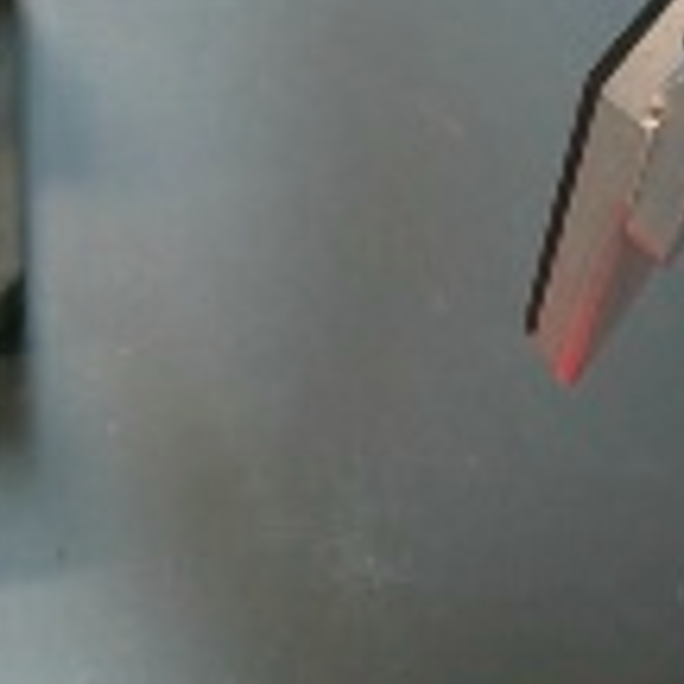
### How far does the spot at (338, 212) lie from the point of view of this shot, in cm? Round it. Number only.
26

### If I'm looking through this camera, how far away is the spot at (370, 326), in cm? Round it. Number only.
25

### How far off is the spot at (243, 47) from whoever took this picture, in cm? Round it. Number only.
28

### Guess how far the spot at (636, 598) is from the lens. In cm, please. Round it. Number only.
22

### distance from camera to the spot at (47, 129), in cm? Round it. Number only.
27

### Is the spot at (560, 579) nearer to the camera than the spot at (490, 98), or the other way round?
spot at (560, 579)

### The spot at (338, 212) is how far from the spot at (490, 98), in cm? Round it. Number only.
5

